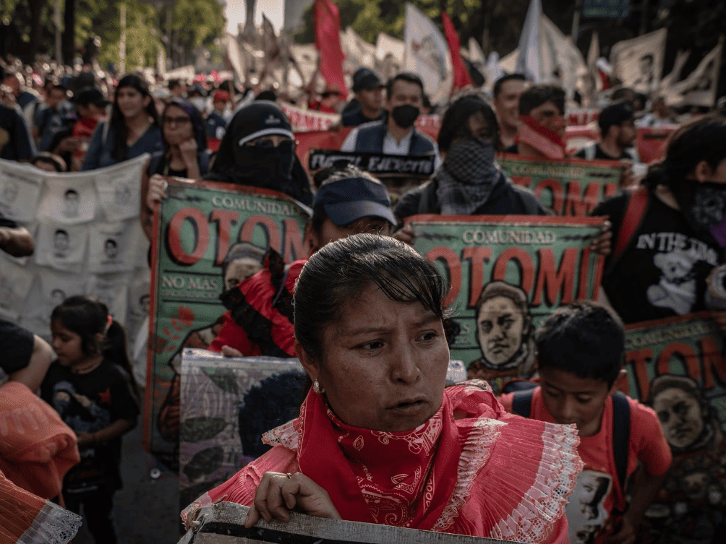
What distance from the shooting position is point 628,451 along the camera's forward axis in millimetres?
2424

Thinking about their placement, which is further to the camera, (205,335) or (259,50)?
(259,50)

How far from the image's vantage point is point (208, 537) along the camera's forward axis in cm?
115

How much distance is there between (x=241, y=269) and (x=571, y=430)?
2.53 m

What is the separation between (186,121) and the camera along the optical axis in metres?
4.61

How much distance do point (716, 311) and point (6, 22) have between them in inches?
1630

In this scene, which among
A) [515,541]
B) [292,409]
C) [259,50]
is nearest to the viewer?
[515,541]

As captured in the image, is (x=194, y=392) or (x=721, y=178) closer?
(x=194, y=392)

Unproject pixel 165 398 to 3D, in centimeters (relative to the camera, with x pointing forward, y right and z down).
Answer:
(345, -102, 65)

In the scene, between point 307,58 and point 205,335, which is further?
point 307,58

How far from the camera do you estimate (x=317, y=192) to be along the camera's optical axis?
2.65 meters

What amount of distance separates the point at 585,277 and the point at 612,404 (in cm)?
109

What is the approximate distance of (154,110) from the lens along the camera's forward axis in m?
5.22

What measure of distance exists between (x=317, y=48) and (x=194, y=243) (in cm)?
777

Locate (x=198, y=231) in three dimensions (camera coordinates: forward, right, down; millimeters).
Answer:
(3738, -919, -226)

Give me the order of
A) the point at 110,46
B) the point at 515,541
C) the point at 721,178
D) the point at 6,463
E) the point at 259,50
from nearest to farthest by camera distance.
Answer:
the point at 515,541, the point at 6,463, the point at 721,178, the point at 259,50, the point at 110,46

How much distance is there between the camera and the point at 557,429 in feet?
5.05

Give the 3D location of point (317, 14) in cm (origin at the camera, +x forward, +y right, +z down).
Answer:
(1020, -70, -390)

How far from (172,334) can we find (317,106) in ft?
36.7

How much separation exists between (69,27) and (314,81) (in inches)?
804

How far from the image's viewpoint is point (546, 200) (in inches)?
205

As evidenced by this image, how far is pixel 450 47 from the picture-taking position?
486 inches

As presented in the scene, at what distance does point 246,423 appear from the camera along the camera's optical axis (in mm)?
2383
